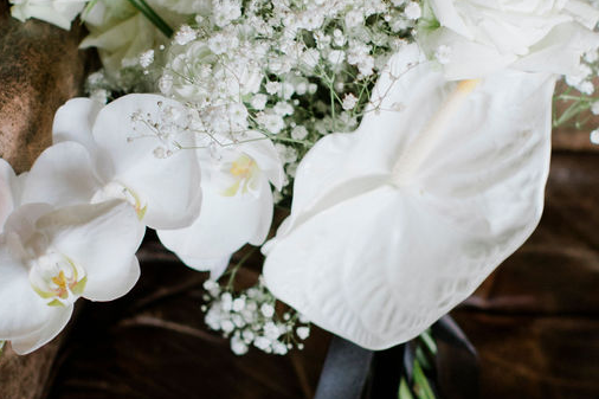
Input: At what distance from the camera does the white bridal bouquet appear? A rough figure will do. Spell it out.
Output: eighty-seven centimetres
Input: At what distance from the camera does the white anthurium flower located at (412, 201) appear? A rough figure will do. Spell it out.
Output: eighty-eight centimetres
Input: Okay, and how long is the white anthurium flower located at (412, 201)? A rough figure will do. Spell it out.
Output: thirteen centimetres
